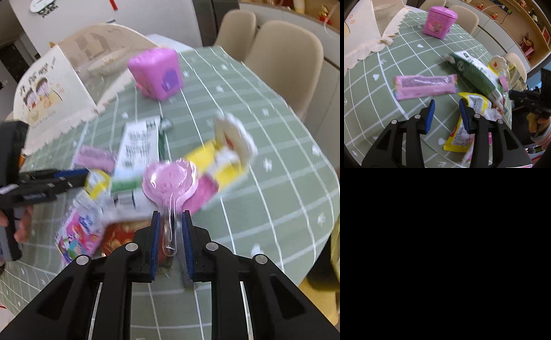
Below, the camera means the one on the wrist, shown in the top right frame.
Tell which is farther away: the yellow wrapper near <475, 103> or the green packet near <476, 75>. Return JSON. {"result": "green packet"}
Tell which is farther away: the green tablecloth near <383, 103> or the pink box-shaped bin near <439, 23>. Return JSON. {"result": "pink box-shaped bin"}
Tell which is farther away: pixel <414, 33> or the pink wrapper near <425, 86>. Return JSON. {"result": "pixel <414, 33>"}
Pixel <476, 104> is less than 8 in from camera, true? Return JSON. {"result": true}
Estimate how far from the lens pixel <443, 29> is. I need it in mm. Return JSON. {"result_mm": 185}
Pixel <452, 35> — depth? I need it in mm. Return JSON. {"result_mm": 265}
